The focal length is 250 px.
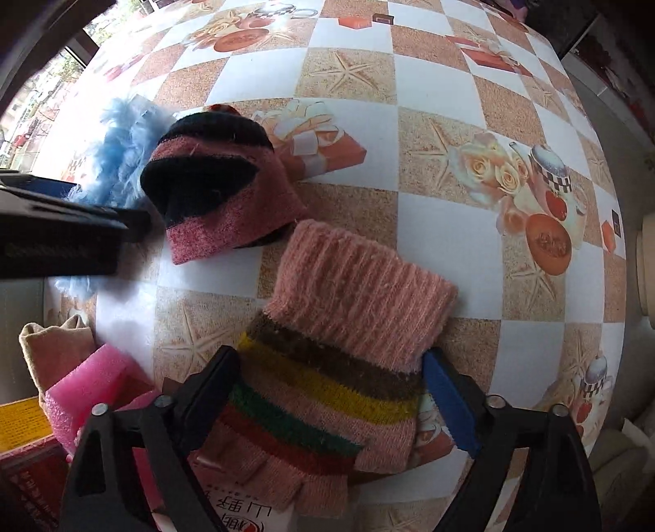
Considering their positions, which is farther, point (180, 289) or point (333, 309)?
point (180, 289)

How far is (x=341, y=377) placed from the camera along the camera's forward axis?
0.344 feet

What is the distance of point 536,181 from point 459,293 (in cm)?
10.7

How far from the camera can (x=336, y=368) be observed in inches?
4.12

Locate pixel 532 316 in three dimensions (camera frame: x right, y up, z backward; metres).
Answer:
(0.123, -0.023, -0.117)

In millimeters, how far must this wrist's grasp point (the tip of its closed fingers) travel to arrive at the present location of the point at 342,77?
173

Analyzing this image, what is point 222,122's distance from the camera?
0.083m

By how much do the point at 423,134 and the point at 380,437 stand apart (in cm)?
16.9

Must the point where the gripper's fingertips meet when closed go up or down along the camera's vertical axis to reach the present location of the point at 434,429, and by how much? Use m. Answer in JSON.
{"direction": "down", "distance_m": 0.047}

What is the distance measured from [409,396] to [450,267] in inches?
2.66

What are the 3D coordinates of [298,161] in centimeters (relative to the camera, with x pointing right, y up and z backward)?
(-1.7, 6.4, -12.6)

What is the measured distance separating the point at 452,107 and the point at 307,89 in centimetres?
9.7

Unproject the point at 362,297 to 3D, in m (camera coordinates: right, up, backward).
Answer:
(0.013, -0.007, -0.101)

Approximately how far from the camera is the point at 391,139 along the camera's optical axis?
126 millimetres

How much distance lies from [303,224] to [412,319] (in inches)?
2.37

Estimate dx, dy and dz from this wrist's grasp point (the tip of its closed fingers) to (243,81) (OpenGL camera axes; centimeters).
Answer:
(-6.3, 17.8, -0.2)

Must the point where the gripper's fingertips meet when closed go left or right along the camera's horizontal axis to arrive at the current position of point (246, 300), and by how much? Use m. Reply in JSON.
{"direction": "left", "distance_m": 0.043}

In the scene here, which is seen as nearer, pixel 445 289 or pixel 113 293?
pixel 445 289

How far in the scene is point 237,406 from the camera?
10.5cm

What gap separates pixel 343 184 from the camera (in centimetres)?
12.4

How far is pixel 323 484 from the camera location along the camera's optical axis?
100mm

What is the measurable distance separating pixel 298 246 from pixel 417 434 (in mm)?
116

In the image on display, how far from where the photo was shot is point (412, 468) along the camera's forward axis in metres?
0.113

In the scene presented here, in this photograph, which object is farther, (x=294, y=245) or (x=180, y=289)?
(x=180, y=289)

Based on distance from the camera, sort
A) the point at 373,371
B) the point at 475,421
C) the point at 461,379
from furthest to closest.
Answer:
the point at 373,371
the point at 461,379
the point at 475,421

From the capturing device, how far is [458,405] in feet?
0.241

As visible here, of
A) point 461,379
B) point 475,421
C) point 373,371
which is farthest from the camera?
point 373,371
